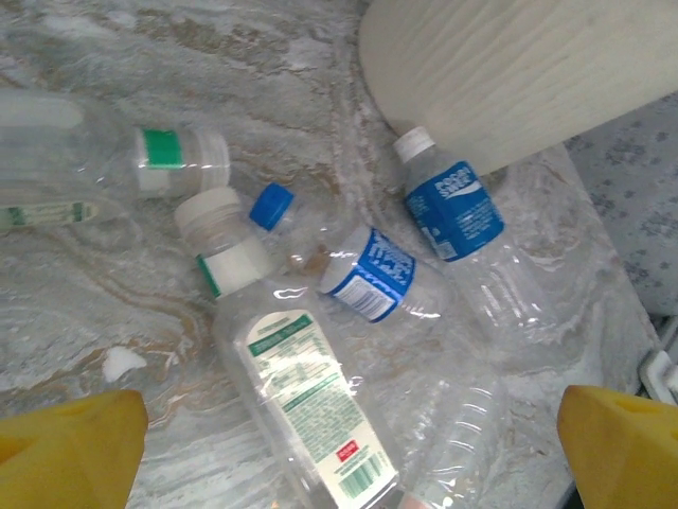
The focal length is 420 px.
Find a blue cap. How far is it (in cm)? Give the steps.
Location: (273, 200)
Edge pixels: (258, 223), (283, 188)
Size in pixels = √((283 − 258)² + (223 − 188)²) = 43 px
True size ≈ 2.8 cm
Depth = focal length × true size ÷ size in pixels = 420 × 2.8 ÷ 43 = 27.3 cm
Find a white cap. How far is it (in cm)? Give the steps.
Location: (413, 142)
Edge pixels: (398, 153), (428, 133)
Size in pixels = √((428 − 398)² + (153 − 133)²) = 36 px
True size ≈ 3.0 cm
Depth = focal length × true size ÷ size in pixels = 420 × 3.0 ÷ 36 = 35.0 cm
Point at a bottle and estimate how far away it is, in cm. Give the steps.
Location: (288, 363)
Edge pixels: (232, 380), (329, 325)
Size in pixels = √((329 − 232)² + (380 − 325)²) = 112 px
True size ≈ 6.3 cm
Depth = focal length × true size ÷ size in pixels = 420 × 6.3 ÷ 112 = 23.6 cm
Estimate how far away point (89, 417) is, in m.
0.08
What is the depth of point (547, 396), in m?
0.41
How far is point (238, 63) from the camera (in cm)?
32.8
